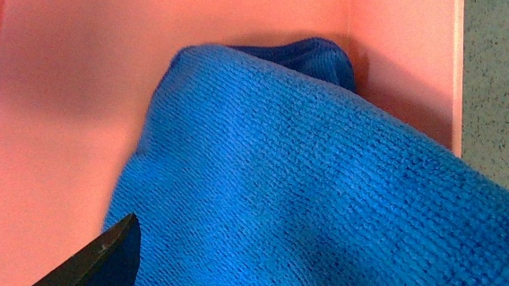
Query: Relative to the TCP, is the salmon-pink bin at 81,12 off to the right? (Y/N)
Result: N.
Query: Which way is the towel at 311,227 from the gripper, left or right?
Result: Right.
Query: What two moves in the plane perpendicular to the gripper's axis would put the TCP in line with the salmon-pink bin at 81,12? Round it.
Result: 11 centimeters left, 3 centimeters up.
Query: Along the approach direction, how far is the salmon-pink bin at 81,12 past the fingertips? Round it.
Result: About 15 centimeters.
